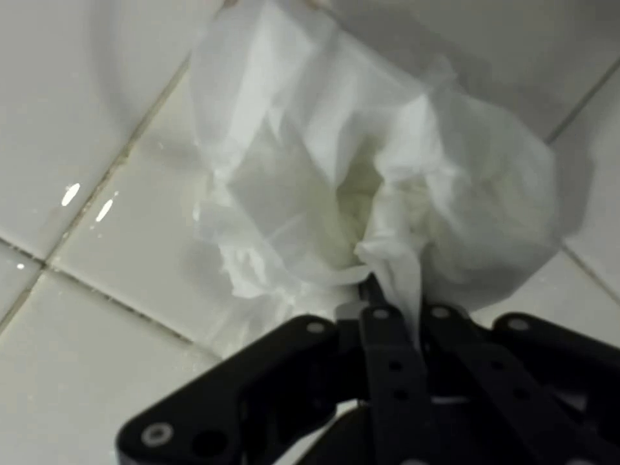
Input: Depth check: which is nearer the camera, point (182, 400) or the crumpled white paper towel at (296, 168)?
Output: Point (182, 400)
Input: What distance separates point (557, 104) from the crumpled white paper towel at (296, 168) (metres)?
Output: 0.097 m
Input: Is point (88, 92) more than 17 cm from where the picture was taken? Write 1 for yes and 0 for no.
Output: 0
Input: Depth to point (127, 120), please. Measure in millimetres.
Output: 138 mm
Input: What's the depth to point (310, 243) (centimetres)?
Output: 14.5 cm
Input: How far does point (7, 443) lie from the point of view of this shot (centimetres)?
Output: 16.8 cm
